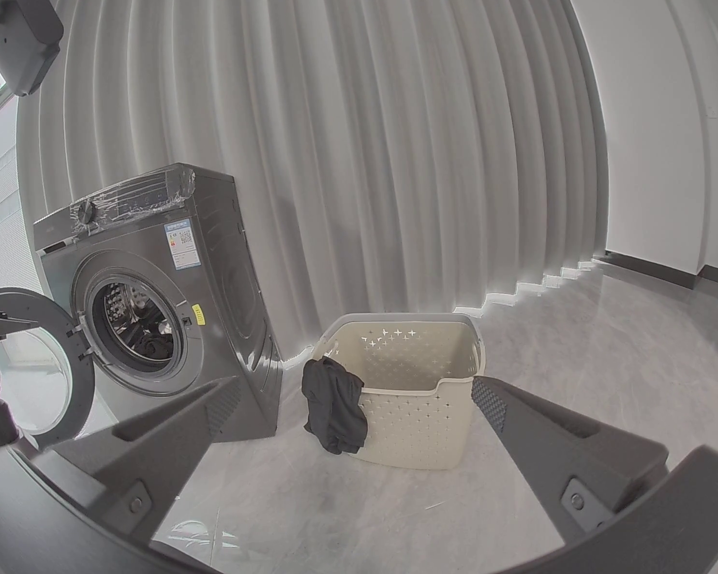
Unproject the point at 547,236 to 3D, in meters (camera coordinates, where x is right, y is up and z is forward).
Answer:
(1.095, 0.261, 1.222)

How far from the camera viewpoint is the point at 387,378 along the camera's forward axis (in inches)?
31.00

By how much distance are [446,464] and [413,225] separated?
85.2cm

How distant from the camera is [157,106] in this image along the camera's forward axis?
2.253 ft

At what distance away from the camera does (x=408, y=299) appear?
44.31 inches

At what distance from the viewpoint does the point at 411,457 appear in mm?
567

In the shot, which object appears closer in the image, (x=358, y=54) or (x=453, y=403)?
(x=453, y=403)

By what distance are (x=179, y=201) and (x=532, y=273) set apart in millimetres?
1630

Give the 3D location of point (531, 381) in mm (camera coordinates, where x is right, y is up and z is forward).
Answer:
(598, -348, 762)

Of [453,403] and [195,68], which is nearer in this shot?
[453,403]

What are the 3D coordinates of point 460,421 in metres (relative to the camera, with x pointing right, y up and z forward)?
(0.209, -0.286, 0.479)

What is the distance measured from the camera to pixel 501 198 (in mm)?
1081

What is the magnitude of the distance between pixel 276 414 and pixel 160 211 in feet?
2.38

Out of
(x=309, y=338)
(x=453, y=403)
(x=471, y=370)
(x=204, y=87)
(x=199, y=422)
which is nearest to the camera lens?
(x=199, y=422)

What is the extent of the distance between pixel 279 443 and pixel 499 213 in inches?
52.69

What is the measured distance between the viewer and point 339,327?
27.86 inches

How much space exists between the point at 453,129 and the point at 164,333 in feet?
4.59

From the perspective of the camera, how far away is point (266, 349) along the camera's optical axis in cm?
89.0

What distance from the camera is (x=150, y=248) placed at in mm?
479

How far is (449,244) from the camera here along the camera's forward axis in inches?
42.66

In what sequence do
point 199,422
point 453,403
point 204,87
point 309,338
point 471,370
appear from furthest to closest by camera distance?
point 309,338, point 204,87, point 471,370, point 453,403, point 199,422

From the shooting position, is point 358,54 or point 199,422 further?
point 358,54

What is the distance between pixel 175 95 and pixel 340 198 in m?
0.80
